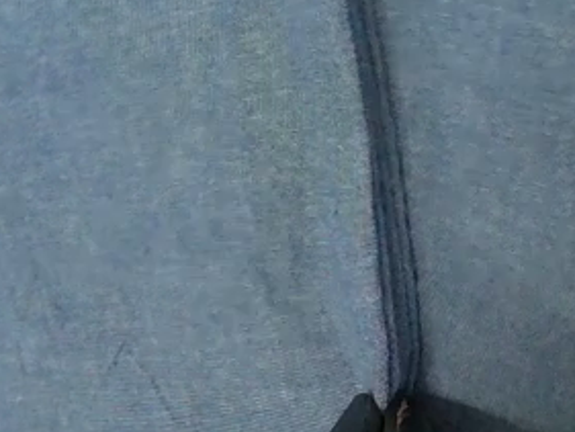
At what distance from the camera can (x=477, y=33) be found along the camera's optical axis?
0.398ft

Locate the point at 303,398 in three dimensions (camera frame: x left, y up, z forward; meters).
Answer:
(-0.003, -0.036, 0.156)

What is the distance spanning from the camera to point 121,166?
0.172 m

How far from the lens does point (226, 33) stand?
0.149 meters

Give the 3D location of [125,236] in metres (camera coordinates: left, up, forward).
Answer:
(0.033, -0.005, 0.176)

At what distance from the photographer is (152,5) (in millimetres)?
158

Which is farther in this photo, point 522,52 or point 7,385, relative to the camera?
point 7,385

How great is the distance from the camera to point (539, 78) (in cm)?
11.7

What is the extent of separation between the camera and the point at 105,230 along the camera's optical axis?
7.05 inches

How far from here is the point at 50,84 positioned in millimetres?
179

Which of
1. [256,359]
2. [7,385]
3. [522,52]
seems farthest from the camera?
[7,385]

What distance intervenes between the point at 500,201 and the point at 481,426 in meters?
0.040

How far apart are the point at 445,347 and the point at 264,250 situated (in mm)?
40

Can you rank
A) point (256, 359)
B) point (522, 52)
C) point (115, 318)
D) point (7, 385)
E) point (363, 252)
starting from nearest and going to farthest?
point (522, 52) → point (363, 252) → point (256, 359) → point (115, 318) → point (7, 385)

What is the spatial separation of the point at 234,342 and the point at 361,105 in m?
0.057

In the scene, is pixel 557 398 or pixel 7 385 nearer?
pixel 557 398

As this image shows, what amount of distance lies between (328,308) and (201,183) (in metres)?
0.035

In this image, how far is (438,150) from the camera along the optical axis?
129 mm

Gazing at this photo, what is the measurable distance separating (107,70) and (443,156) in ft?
0.242

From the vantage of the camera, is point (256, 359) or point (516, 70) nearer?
point (516, 70)

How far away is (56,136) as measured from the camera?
0.182 metres

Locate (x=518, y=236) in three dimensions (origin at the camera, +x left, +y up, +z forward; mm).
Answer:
(-36, -3, 122)

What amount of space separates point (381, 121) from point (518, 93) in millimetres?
24
